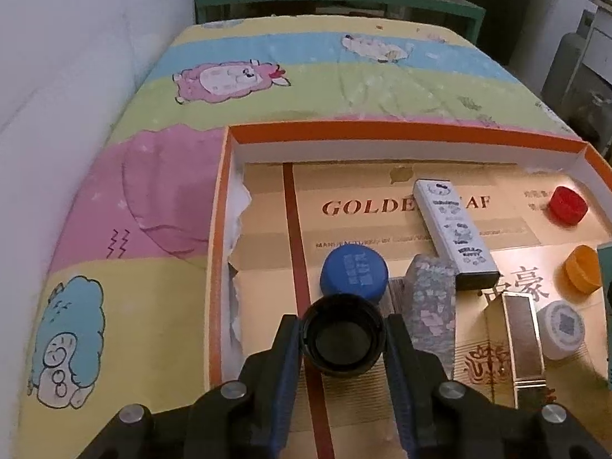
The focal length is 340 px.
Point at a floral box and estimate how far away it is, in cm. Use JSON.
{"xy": [429, 310], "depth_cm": 13.3}
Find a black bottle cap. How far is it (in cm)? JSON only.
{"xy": [343, 340], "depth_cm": 12.3}
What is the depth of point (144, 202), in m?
0.19
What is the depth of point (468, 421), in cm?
6.5
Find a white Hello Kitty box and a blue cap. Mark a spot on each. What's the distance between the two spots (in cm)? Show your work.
White Hello Kitty box: pixel (454, 232), depth ≈ 17.0 cm
Blue cap: pixel (354, 273), depth ≈ 14.5 cm
Offset in the image plane ≈ 5.6 cm
Depth offset = 17.0 − 14.5 = 2.5 cm
Total distance = √(offset in the image plane² + depth offset²) = √(5.6² + 2.5²) = 6.1 cm
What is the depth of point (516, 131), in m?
0.23
